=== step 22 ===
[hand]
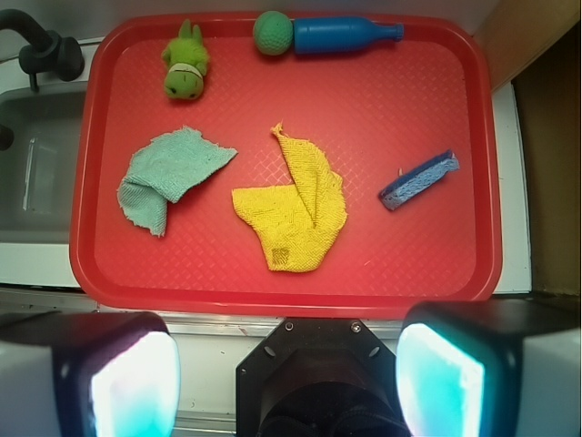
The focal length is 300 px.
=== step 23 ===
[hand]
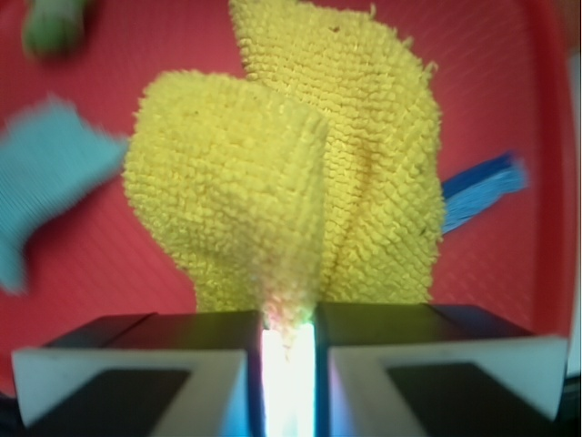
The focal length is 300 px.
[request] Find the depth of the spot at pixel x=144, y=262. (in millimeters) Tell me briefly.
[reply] Roughly 164 mm.
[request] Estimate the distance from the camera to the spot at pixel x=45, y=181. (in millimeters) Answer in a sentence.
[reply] It's 156 mm away.
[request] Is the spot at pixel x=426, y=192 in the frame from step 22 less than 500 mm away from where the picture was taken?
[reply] Yes.
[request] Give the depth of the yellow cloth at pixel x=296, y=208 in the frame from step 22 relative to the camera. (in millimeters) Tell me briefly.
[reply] Close to 278 mm.
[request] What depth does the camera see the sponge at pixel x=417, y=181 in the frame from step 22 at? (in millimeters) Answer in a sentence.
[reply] I'd estimate 260 mm.
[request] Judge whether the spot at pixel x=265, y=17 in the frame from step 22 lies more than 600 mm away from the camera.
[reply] No.
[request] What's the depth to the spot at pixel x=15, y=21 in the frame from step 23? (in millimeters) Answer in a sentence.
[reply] It's 167 mm away.
